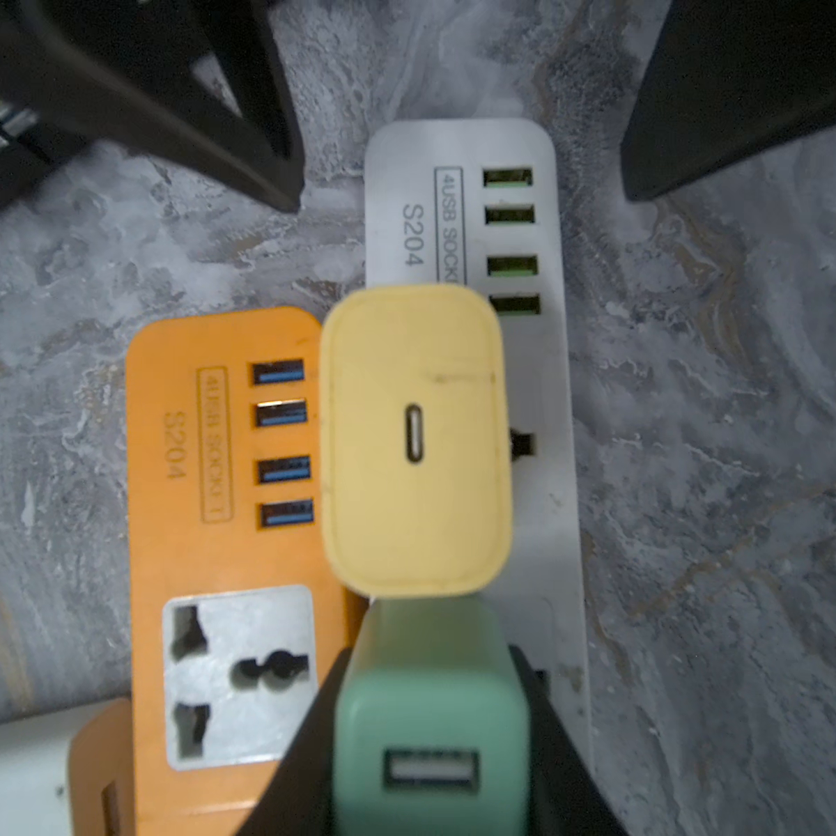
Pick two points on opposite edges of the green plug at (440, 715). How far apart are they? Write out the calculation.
Real size: about 2.7 cm
Edge pixels: (335, 715), (530, 715)
Apparent size = 530 - 335 = 195 px
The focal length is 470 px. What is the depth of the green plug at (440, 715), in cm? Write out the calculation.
Distance from the camera = focal length * real size / apparent size = 470 * 2.7 / 195 = 6.5 cm
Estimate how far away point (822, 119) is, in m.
0.064
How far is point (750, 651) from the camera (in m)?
0.134
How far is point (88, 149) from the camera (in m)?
0.141
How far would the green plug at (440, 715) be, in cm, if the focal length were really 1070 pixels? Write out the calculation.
Distance from the camera = focal length * real size / apparent size = 1070 * 2.7 / 195 = 14.8 cm
